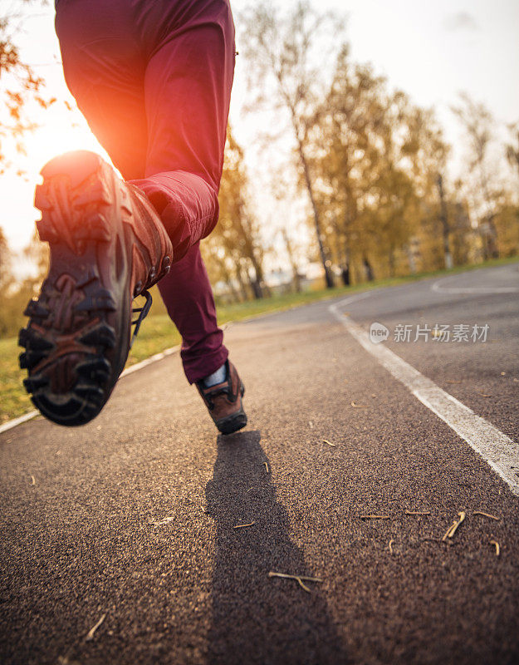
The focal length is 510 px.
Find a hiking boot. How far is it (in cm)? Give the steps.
Location: (89, 285)
Edge pixels: (66, 422), (104, 163)
Apparent size = sqrt((104 - 66)^2 + (422 - 163)^2) = 262 px
Physical size: about 26.7 cm
Distance = focal length * physical size / apparent size = 510 * 26.7 / 262 = 52.0 cm
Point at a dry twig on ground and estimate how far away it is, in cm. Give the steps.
Location: (296, 578)
Edge pixels: (268, 573), (321, 581)
Apparent size = sqrt((321 - 268)^2 + (581 - 573)^2) = 54 px
Physical size: about 5.7 cm
Distance = focal length * physical size / apparent size = 510 * 5.7 / 54 = 53.8 cm
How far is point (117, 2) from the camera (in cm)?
66.3
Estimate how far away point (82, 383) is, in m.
0.510
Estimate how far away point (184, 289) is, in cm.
75.7
